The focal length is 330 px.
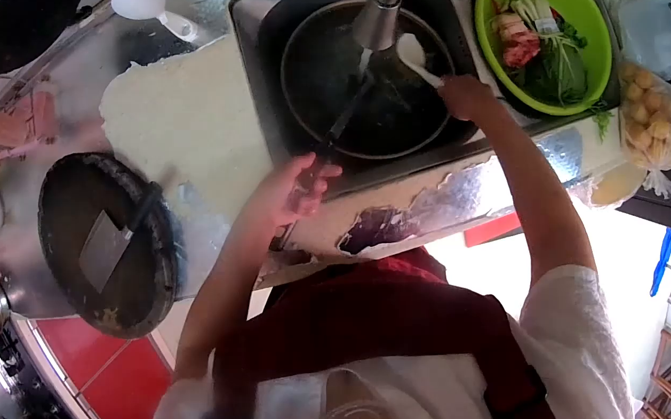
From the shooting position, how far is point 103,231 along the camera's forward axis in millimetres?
491

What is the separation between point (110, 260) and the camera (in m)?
0.501

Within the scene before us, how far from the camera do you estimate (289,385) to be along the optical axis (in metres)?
0.221

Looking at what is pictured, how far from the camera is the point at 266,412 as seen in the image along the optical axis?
0.204 m

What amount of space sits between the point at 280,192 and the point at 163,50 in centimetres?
34.1

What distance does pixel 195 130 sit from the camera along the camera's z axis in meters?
0.496

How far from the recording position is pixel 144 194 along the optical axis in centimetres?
48.6

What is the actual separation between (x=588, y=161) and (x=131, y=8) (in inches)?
29.85

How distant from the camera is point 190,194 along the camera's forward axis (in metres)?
0.523

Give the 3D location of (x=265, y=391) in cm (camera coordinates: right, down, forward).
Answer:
(-5.3, 13.8, 21.6)

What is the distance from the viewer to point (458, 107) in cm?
44.5

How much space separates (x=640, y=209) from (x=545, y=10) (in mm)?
569

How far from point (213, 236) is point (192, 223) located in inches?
1.74

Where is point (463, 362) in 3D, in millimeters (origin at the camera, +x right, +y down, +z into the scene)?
(88, 111, 203)

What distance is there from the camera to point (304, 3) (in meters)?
0.530

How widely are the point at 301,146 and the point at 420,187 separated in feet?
0.676

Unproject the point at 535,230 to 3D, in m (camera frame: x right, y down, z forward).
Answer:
(0.228, 0.030, 0.328)

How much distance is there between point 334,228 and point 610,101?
59.6 cm
